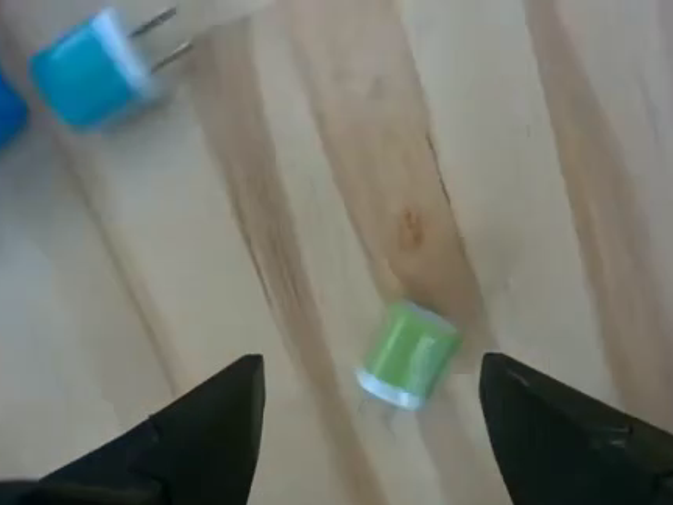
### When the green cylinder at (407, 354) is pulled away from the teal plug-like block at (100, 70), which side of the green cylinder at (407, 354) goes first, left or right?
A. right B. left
A

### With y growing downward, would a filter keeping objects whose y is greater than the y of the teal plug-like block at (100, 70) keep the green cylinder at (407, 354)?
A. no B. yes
B

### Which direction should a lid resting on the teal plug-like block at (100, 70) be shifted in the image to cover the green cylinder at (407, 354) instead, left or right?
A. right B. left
A

